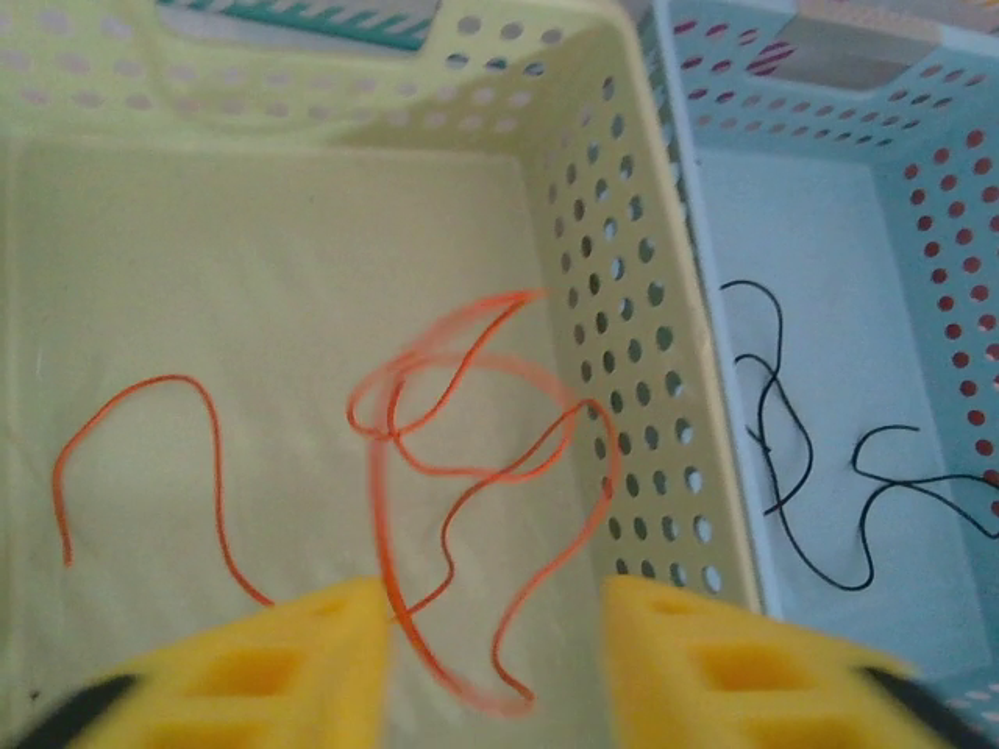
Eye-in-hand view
**Looking at the gripper, is the blue basket at (831, 131) off to its left or its right?
1) right 2) left**
1) right

**How far forward of the tool tip is the blue basket at (831, 131), along the tool axis?
1) 26.2 centimeters 2) 39.1 centimeters**
1) 26.2 centimeters

**In the image, to point at the blue basket at (831, 131), up or down for the end effector?
1) up 2) down**
1) up

